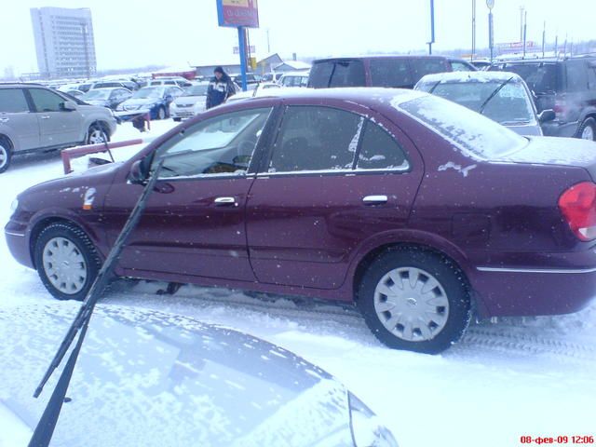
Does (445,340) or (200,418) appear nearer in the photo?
(200,418)

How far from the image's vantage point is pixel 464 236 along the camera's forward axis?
356 cm

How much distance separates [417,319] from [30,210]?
3267 mm

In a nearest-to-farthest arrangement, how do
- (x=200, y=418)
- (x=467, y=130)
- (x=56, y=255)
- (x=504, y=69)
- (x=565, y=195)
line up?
(x=200, y=418) < (x=565, y=195) < (x=467, y=130) < (x=56, y=255) < (x=504, y=69)

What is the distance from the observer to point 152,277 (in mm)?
4723

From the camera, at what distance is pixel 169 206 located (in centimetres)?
445

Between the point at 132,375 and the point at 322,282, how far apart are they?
83.5 inches

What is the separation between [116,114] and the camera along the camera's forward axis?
2314cm

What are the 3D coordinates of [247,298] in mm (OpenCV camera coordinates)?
(-406, 600, 4973)

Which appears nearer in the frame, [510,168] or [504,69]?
[510,168]

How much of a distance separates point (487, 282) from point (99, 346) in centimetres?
224

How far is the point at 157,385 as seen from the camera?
6.59 ft

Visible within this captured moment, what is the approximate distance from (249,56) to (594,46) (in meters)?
53.4

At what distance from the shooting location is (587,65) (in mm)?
10992

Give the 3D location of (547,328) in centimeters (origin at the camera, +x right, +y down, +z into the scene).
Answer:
(166, 70, 413)

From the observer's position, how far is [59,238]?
500 cm

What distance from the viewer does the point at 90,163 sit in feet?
27.3

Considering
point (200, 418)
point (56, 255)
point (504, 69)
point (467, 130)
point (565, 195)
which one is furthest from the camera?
point (504, 69)

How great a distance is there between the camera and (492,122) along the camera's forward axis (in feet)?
15.0

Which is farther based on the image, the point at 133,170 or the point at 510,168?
the point at 133,170

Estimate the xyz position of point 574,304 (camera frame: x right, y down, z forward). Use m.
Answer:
(1.54, 0.46, 3.47)

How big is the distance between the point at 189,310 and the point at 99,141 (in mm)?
10158

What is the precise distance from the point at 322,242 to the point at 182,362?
1.90 m
